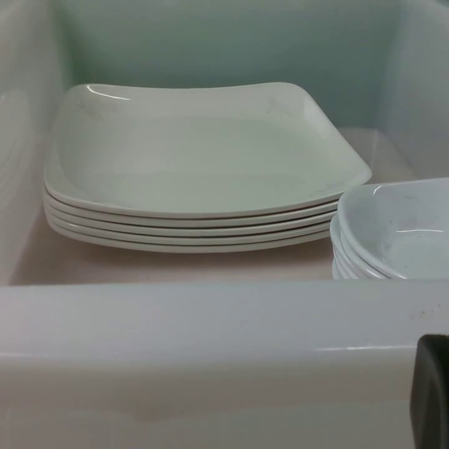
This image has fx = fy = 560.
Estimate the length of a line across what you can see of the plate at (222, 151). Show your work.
Physical size: about 22.2 cm
Opposite edges: (48, 152), (353, 150)
Apparent size = sqrt((353 - 48)^2 + (152 - 150)^2) = 305 px
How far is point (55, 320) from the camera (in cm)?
11.2
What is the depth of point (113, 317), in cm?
11.3
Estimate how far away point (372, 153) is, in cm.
55.4
